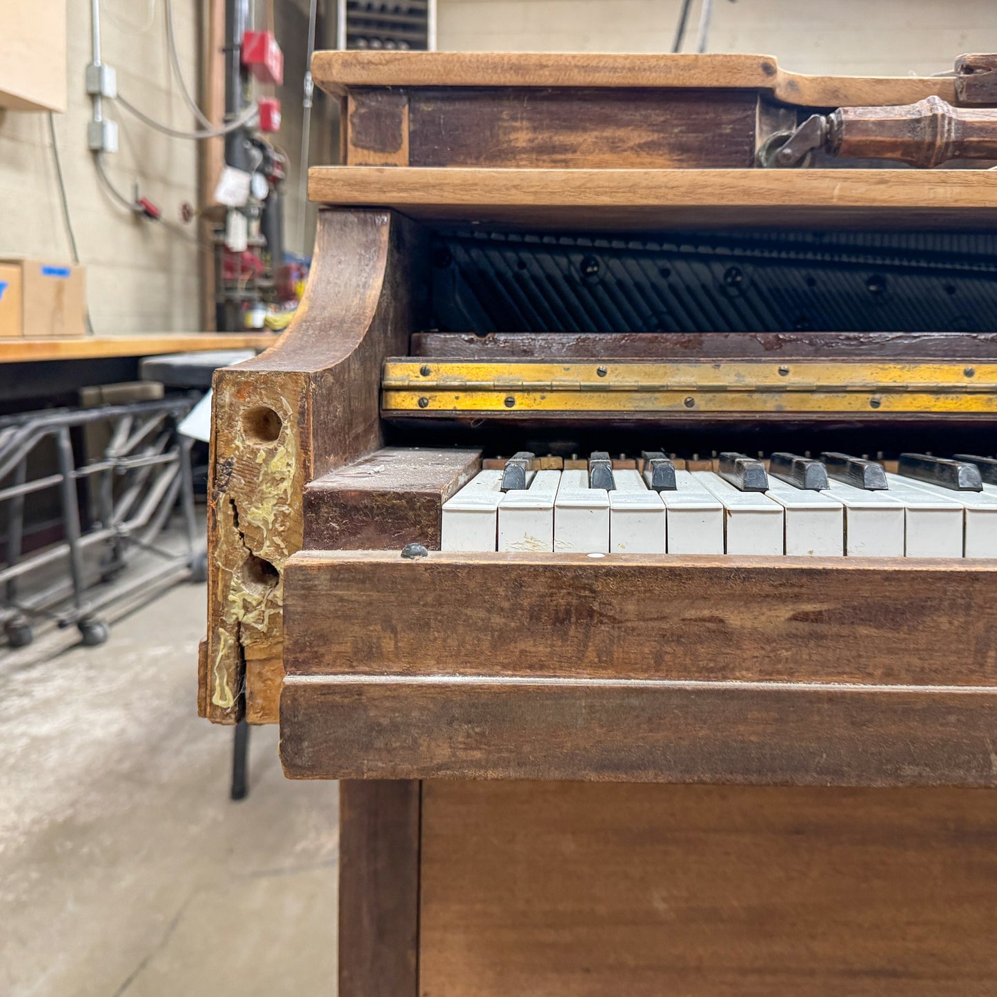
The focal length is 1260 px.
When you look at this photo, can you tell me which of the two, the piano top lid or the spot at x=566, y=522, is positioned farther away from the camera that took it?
Farther: the piano top lid
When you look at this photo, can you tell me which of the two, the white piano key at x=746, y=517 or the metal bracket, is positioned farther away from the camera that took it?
Farther: the metal bracket
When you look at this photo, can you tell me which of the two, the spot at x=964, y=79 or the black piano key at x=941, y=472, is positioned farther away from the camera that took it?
Farther: the spot at x=964, y=79
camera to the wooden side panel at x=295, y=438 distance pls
Looks like 53.7 centimeters.
